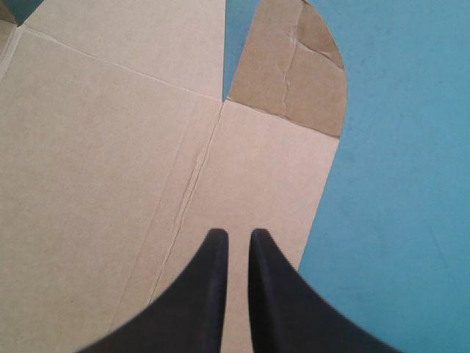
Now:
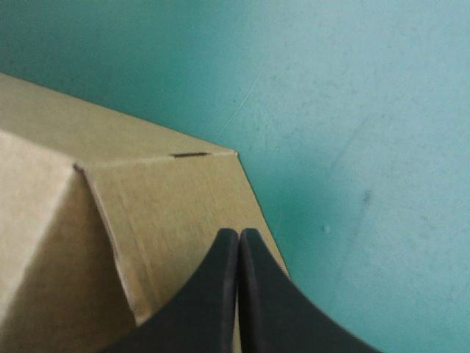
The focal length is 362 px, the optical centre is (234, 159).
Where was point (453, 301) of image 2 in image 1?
[354, 131]
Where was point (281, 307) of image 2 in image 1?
on the gripper
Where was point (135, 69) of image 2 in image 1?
out of view
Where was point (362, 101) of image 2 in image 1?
out of view
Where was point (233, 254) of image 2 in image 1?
on the gripper
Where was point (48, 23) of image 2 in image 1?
out of view
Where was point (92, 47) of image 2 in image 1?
out of view
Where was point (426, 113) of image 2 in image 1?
out of view
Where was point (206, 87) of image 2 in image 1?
out of view
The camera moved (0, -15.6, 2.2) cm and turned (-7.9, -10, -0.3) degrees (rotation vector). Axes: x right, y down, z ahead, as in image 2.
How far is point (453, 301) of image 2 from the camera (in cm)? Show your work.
Same point in image 1: (354, 131)
Lens distortion: small
With the camera's turn undone = (354, 131) rotated by (7.9, 10, 0.3) degrees = (433, 76)
Parallax in y = 76 - 301 = -225 px
Pixels from centre = 76 - 159 = -83 px
Depth = (focal length * move down - pixels from centre * move ahead) / parallax = (362 * (-15.6) - (-83) * 2.2) / (-225) = (-5647.2 - (-182.6)) / (-225) = -5464.6 / (-225) = 24.3 cm
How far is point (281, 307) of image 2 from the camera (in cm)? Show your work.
Same point in image 1: it moves with the camera, so can't triangulate
Depth by eye: about 7.5 cm
